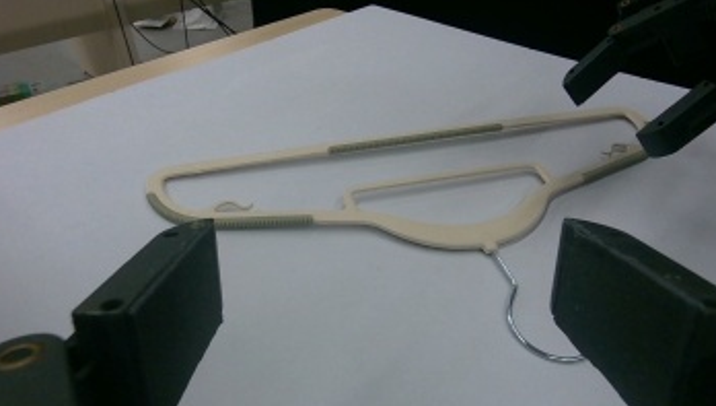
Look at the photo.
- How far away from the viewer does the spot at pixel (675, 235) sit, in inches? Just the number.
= 11.7
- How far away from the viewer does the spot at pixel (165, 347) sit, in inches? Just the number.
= 2.9
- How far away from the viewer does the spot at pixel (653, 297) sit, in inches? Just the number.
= 2.9
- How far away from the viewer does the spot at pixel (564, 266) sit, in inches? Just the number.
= 3.8
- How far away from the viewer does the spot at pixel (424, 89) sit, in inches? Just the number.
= 17.9
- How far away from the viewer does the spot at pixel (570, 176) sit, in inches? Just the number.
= 13.5
